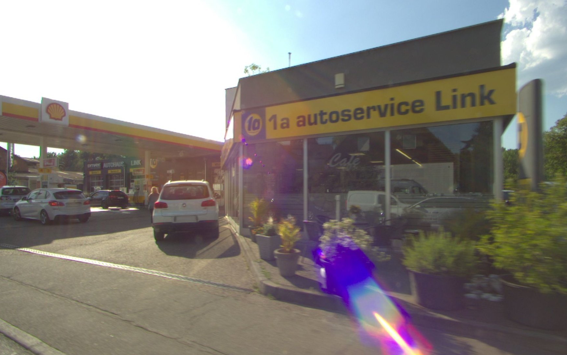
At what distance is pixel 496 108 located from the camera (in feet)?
18.9

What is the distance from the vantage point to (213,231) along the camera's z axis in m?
9.05

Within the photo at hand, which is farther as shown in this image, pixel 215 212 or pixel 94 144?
pixel 94 144

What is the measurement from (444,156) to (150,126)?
17917mm

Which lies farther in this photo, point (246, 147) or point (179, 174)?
point (179, 174)

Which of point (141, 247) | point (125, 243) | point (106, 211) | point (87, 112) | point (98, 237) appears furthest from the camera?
point (106, 211)

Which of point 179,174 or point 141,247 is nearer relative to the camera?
point 141,247

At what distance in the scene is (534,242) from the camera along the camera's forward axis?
10.3 ft

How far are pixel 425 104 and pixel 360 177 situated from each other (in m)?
14.4

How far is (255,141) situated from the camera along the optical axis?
28.0 feet

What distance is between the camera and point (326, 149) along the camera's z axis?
11.8 m

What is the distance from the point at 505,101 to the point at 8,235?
13773mm

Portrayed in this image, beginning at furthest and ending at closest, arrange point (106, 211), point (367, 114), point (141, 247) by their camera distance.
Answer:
point (106, 211)
point (141, 247)
point (367, 114)

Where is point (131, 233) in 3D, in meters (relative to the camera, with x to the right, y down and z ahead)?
(-5.12, 1.80, 10.67)

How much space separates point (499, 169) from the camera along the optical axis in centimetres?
603

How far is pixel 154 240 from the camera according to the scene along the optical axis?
9048 mm

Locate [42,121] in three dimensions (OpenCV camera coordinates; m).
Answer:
(-11.82, -2.65, 15.59)

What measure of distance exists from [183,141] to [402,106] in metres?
19.6

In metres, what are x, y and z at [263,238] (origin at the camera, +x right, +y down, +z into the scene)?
(-0.37, 1.06, 5.81)

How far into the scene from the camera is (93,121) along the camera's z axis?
17.8 metres

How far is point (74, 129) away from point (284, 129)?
16059 mm

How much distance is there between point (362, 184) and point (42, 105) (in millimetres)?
17919

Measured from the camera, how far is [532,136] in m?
3.93
